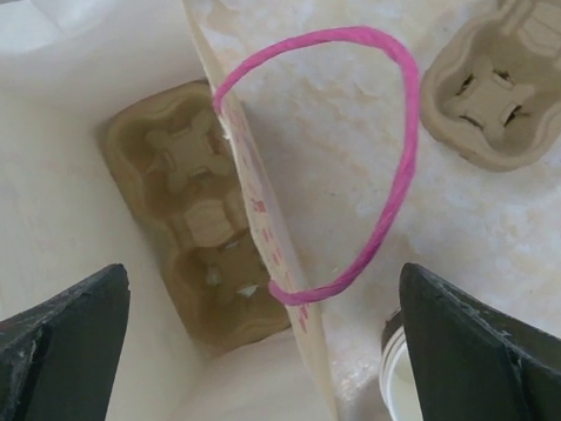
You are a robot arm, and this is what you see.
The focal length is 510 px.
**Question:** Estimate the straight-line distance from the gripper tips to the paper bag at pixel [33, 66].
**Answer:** 6.7 inches.

